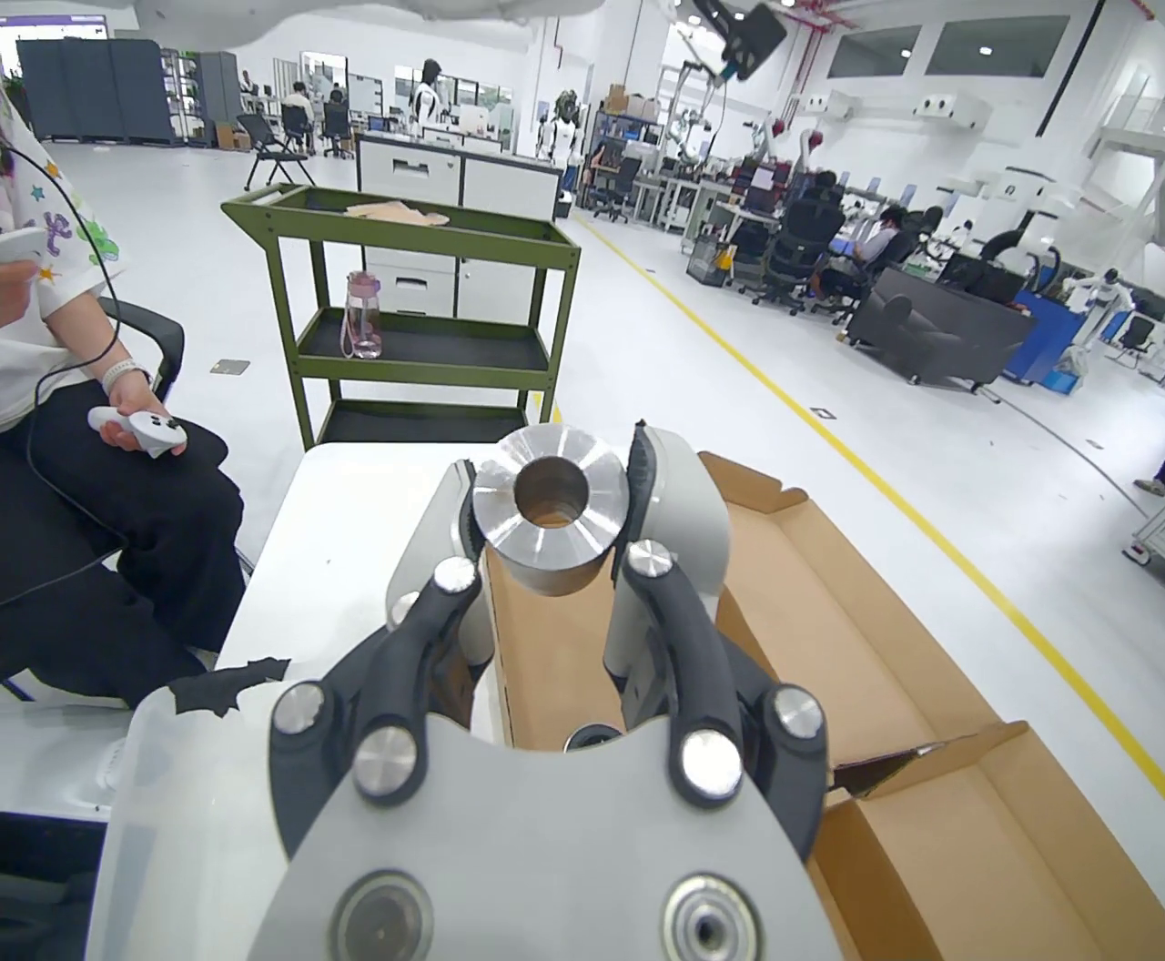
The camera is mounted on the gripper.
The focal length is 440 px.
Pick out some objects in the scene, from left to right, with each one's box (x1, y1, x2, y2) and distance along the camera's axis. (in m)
- black office chair: [0, 297, 254, 702]; 0.687 m
- green cart: [222, 185, 580, 450]; 1.230 m
- black folding chair: [237, 114, 316, 191]; 4.164 m
- black office chair: [280, 105, 315, 156]; 4.367 m
- black office chair: [323, 101, 353, 158]; 4.848 m
- pink water bottle: [340, 271, 382, 359]; 1.110 m
- white drawer cabinet: [360, 142, 461, 207]; 1.500 m
- white drawer cabinet: [369, 264, 455, 318]; 1.734 m
- white drawer cabinet: [458, 259, 535, 325]; 1.835 m
- cardboard box: [487, 454, 1165, 961]; 0.271 m
- humanoid robot: [536, 89, 581, 170]; 5.202 m
- black office chair: [593, 157, 642, 222]; 5.366 m
- cardboard box: [604, 84, 629, 115]; 5.132 m
- black office chair: [753, 197, 845, 316]; 3.032 m
- black office chair: [810, 229, 919, 326]; 3.226 m

